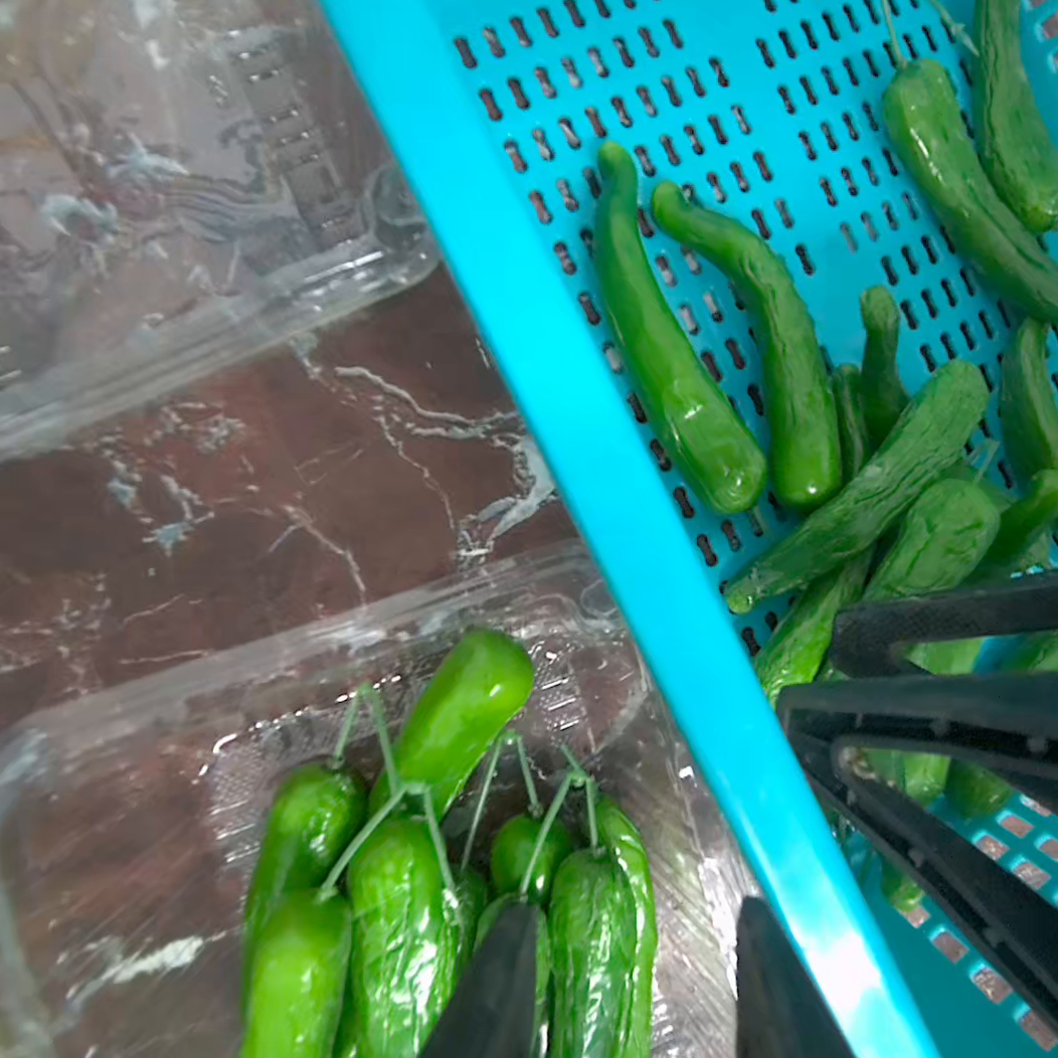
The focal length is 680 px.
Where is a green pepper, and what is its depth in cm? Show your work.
Pixel: (703, 434)
Edge pixels: (600, 198), (739, 512)
Apparent size = sqrt((739 - 600)^2 + (512 - 198)^2) = 343 px
Actual size: about 9.2 cm
Distance from the camera = focal length * actual size / apparent size = 680 * 9.2 / 343 = 18.2 cm
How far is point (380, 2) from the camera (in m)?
0.093
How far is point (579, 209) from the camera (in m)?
0.200
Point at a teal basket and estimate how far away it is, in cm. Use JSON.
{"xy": [709, 53], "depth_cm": 21.3}
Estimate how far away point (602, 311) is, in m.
0.198
